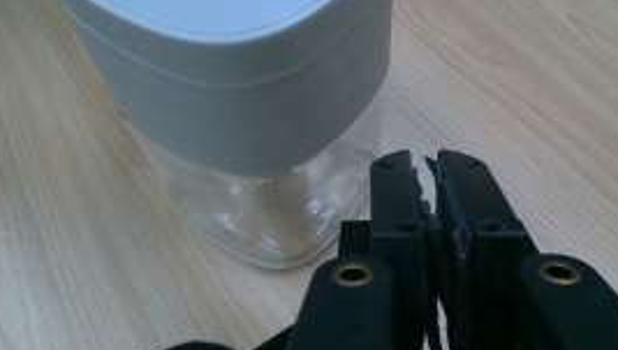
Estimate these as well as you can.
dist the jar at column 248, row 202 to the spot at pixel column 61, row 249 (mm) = 72
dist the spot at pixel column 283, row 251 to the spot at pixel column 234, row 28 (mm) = 110
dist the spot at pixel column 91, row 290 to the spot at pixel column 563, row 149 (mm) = 203
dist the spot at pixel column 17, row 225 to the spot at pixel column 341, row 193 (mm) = 127
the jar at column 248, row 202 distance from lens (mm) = 207
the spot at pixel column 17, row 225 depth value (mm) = 215
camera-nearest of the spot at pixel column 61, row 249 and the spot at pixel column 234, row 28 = spot at pixel column 234, row 28
